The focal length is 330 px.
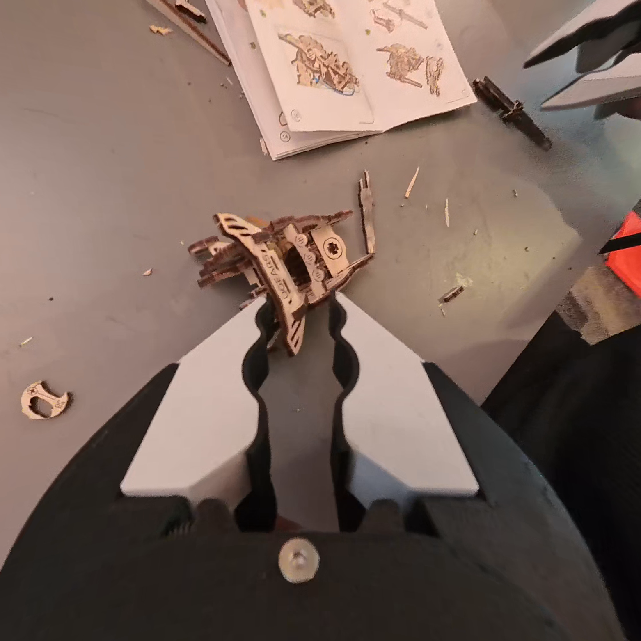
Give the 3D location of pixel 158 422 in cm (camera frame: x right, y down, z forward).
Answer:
(-3.8, 2.4, 7.3)

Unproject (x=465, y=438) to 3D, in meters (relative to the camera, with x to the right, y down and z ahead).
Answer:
(0.031, 0.026, 0.073)

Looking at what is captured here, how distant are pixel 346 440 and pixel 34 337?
162 millimetres

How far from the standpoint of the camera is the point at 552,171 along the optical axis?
0.313 m

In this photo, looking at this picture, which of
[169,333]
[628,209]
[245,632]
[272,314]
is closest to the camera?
[245,632]

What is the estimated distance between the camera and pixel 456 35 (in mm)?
279

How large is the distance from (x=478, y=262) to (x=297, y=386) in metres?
0.174

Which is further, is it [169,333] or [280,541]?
[169,333]

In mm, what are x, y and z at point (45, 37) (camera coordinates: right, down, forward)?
(-139, -141, 162)

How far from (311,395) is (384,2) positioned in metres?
0.280

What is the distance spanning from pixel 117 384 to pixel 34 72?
0.159 m

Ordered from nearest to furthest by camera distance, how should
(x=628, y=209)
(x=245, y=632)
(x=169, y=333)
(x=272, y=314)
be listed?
(x=245, y=632)
(x=272, y=314)
(x=169, y=333)
(x=628, y=209)

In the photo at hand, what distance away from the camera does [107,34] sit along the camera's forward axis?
0.174m

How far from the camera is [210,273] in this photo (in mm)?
164

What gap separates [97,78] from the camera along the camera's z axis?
17.0 centimetres

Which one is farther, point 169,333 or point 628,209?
point 628,209

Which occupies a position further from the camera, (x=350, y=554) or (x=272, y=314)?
(x=272, y=314)

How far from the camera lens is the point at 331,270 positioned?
18.3cm

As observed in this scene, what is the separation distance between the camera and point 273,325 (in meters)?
0.158

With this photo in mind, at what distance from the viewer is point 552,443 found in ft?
0.739

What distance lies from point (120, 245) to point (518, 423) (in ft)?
0.948

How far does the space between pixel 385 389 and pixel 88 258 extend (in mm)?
161

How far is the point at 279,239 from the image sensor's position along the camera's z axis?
165 mm
